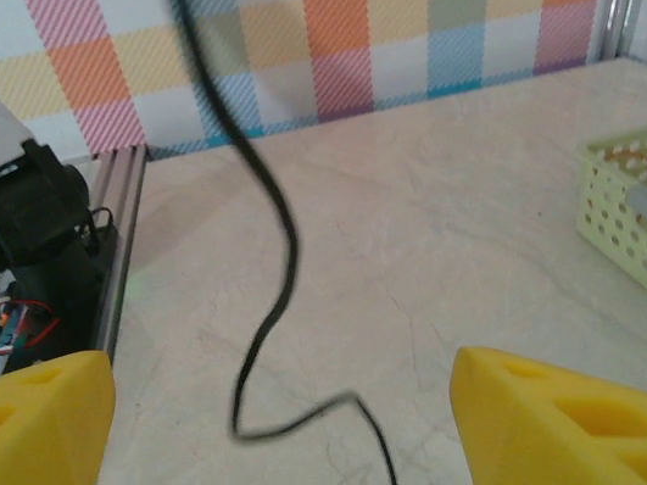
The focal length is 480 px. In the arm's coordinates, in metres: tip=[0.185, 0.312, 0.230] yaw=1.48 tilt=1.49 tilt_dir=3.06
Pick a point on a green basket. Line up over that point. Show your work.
Green basket: pixel (624, 174)
Where the gripper would land: below the picture
Offset right in the picture ≈ 0.229 m
Offset up in the picture ≈ 0.230 m
Picture right, in the arm's axes = (cos(yaw), sin(yaw)) = (cos(1.48), sin(1.48)) = (0.091, 0.996)
Picture up, in the arm's axes = (-sin(yaw), cos(yaw)) = (-0.996, 0.091)
Move = offset right × picture right + offset up × picture up = 0.229 × (0.091, 0.996) + 0.230 × (-0.996, 0.091) = (-0.208, 0.249) m
Goal = tip + move = (0.185, 0.312) + (-0.208, 0.249) = (-0.023, 0.561) m
Length of the move = √((-0.208)² + 0.249²) = 0.324 m
Lined up before moving (within 0.02 m)? 0.324 ≥ 0.02, so no
